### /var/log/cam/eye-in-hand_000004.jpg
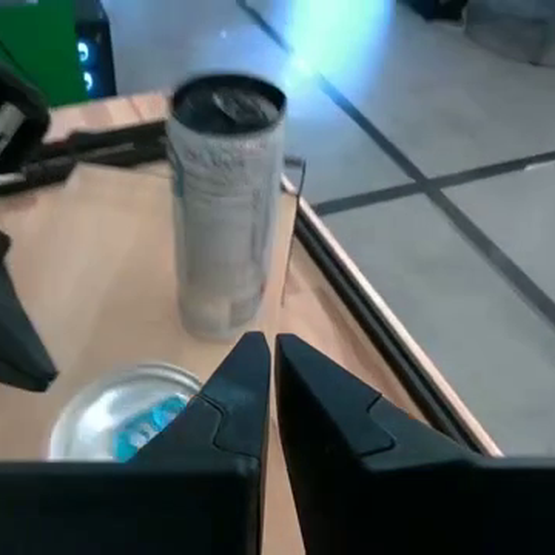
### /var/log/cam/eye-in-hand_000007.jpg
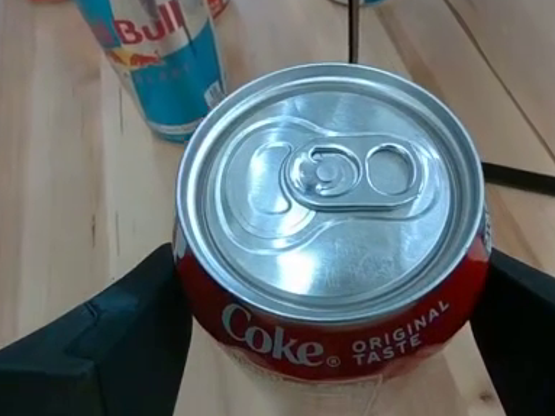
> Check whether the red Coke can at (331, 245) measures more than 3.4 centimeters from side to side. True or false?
true
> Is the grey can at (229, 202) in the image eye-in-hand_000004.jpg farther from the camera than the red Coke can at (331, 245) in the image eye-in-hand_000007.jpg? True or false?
true
